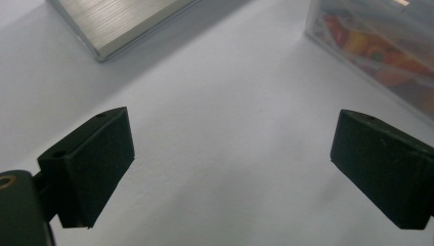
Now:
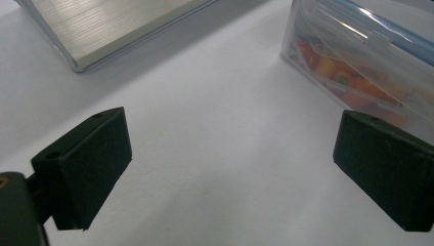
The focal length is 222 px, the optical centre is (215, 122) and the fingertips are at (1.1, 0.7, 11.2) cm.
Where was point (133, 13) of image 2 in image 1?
out of view
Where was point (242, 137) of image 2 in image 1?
[263, 122]
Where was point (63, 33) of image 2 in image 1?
[85, 23]
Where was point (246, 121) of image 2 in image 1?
[268, 105]
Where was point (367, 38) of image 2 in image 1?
[407, 5]
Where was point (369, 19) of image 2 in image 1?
out of view
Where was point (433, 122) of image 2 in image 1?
out of view
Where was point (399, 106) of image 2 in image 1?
out of view
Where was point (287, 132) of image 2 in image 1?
[312, 115]
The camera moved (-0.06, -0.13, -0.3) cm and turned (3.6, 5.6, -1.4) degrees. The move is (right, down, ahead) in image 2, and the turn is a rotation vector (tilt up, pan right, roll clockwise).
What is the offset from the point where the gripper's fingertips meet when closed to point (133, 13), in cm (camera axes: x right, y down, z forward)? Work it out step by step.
In image 1: out of view, so can't triangulate
Depth ≈ 21.8 cm
Right of the camera ≈ -8.2 cm
Down from the camera ≈ -10.8 cm
Offset = (right, down, depth) - fingertips = (-8.2, -10.8, 21.8) - (1.1, 0.7, 11.2) = (-9.3, -11.5, 10.6) cm
Between the fingers? no
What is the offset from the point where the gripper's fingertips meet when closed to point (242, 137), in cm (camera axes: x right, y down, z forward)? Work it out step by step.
In image 1: (263, 122)
Lens distortion: small
Without the rotation = (263, 122) rotated by (-3.6, -5.6, 1.4) degrees = (241, 137)
Shift in x = 241 - 242 = -1 px, too small to triangulate
Depth ≈ 15.8 cm
Right of the camera = (x - centre x) · depth / focal length = (242 - 215) · 15.8 / 222 = 1.9 cm
Down from the camera = (y - centre y) · depth / focal length = (137 - 122) · 15.8 / 222 = 1.1 cm
Offset = (right, down, depth) - fingertips = (1.9, 1.1, 15.8) - (1.1, 0.7, 11.2) = (0.8, 0.4, 4.6) cm
Between the fingers? no
